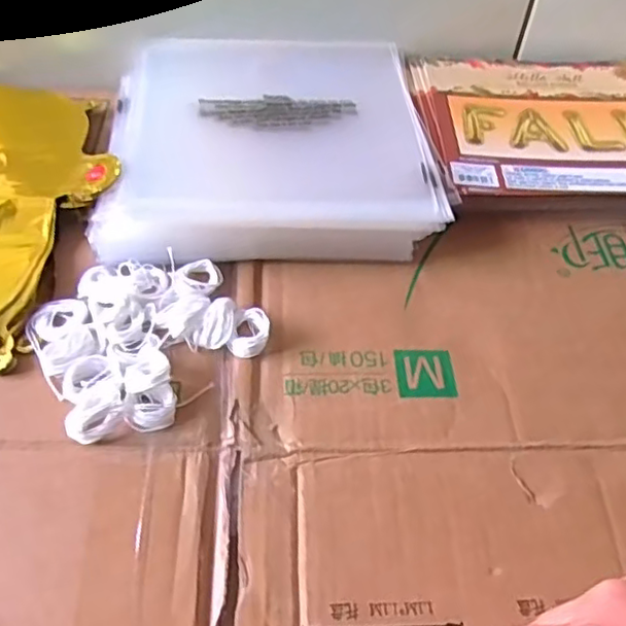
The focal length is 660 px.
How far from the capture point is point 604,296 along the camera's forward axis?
429 mm

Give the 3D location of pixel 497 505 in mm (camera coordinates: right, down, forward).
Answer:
(95, 99, 341)

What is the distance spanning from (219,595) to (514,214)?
323 millimetres

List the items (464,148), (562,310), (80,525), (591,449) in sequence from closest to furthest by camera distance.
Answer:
(80,525) → (591,449) → (562,310) → (464,148)

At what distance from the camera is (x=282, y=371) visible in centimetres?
38.6

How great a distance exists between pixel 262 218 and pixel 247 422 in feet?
0.44

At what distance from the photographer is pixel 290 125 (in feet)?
1.61

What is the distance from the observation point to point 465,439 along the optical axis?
36.2cm

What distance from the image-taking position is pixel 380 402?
37.4cm

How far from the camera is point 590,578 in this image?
1.049 feet

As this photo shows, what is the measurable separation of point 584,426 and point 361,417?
122mm

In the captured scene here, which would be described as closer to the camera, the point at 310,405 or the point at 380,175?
the point at 310,405

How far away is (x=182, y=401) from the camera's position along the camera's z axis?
1.221 ft

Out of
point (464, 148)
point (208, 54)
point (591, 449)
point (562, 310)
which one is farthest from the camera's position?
point (208, 54)

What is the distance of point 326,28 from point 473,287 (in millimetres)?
331

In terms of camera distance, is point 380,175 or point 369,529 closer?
point 369,529

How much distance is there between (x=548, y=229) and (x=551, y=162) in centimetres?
4.9

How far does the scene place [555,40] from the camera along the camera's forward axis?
1.965ft

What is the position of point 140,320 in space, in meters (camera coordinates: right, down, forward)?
(-0.102, 0.005, 0.394)

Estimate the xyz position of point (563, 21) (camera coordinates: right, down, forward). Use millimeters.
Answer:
(225, -261, 595)

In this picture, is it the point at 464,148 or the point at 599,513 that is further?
the point at 464,148

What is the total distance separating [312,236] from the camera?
0.43 meters

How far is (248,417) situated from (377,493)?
0.265ft
